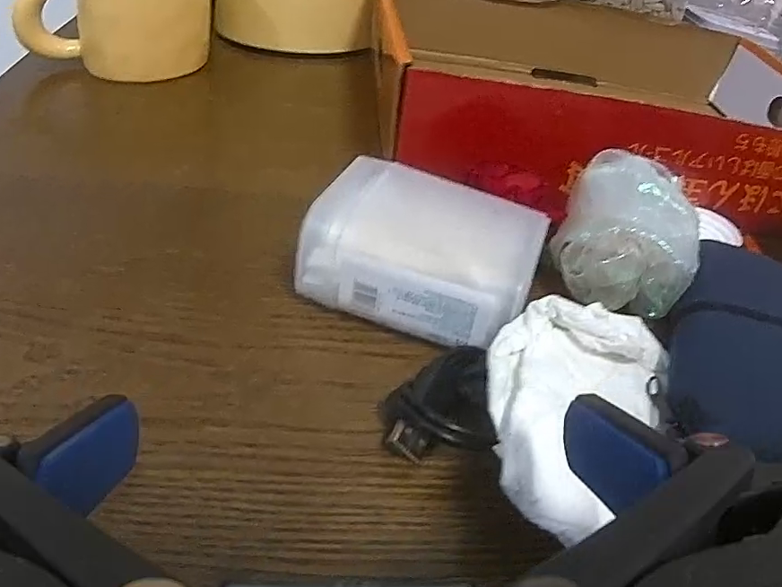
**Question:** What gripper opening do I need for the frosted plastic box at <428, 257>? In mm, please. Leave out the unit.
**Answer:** 83

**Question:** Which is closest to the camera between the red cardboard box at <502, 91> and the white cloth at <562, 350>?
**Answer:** white cloth

